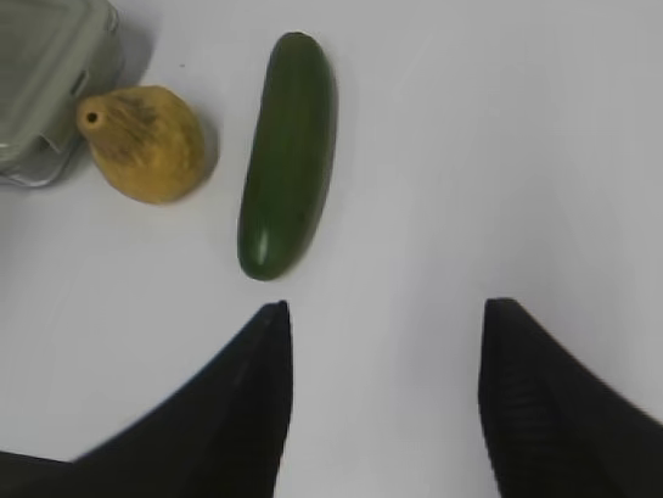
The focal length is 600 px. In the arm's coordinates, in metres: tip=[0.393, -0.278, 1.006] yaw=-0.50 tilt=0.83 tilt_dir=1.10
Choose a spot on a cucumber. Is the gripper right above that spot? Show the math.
Cucumber: pixel (287, 177)
Spot straight below the gripper: (394, 426)
Offset right in the image ≈ -0.063 m
Offset up in the image ≈ 0.144 m
Image right, in the arm's axes = (cos(yaw), sin(yaw)) = (cos(-0.50), sin(-0.50)) = (0.878, -0.479)
Image up, in the arm's axes = (-sin(yaw), cos(yaw)) = (0.479, 0.878)
Move = offset right × image right + offset up × image up = -0.063 × (0.878, -0.479) + 0.144 × (0.479, 0.878) = (0.014, 0.157) m
Goal = tip + move = (0.393, -0.278) + (0.014, 0.157) = (0.407, -0.121) m
Distance to move = √(0.014² + 0.157²) = 0.158 m
Lined up (within 0.02 m)? 0.158 ≥ 0.02, so no
